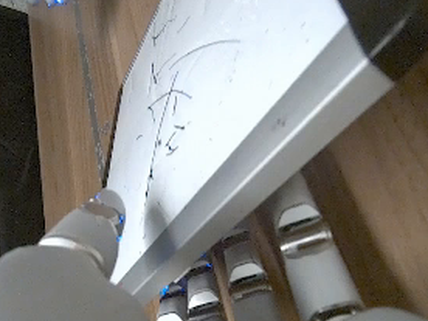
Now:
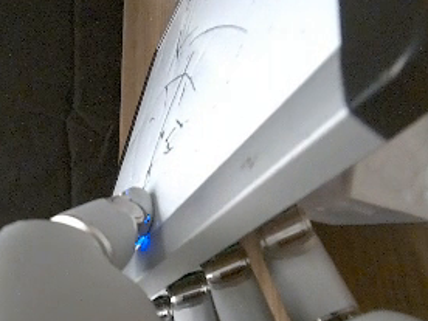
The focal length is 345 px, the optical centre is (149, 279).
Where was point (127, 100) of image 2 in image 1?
[45, 122]
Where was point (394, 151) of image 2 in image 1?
hidden
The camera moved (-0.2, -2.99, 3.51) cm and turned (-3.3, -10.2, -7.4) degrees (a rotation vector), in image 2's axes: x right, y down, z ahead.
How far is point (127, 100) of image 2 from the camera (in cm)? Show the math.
Same point in image 1: (45, 122)
Lens distortion: small, but non-square pixels can throw off triangulation
Estimated depth ≈ 64.7 cm
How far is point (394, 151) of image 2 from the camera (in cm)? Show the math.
Same point in image 1: hidden, so can't triangulate
Estimated depth ≈ 13.8 cm
